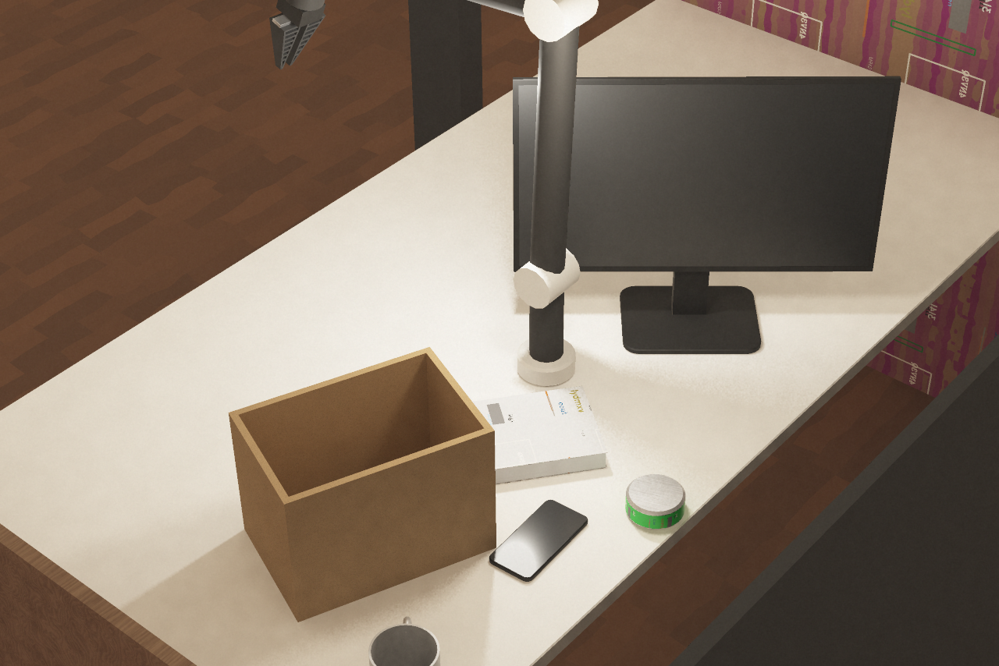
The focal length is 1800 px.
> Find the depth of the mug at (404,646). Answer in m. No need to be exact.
Roughly 2.3 metres
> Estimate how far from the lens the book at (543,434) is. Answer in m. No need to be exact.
Roughly 2.7 metres
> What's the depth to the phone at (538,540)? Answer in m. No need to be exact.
Roughly 2.5 metres
